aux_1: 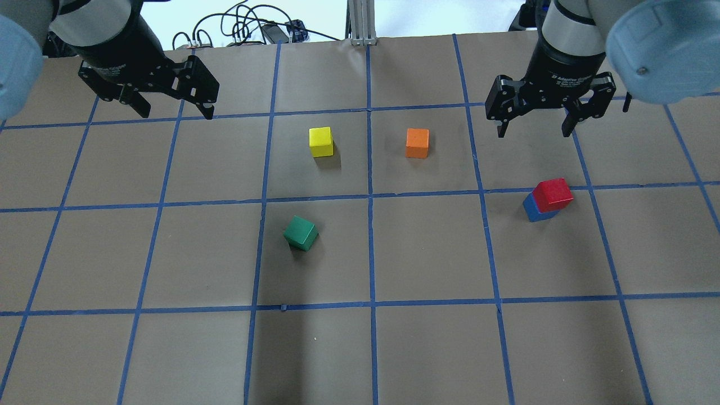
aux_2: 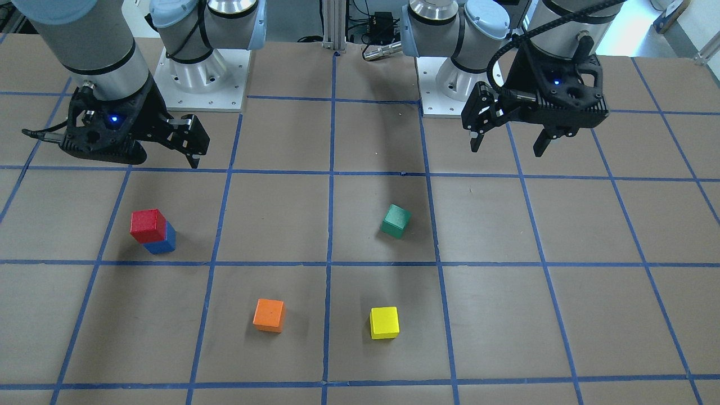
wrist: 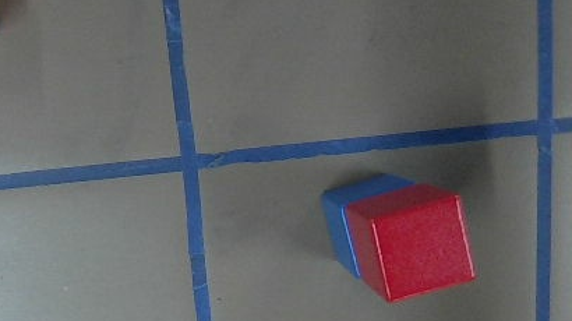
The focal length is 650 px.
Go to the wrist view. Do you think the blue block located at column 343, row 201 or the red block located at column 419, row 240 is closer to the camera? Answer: red block
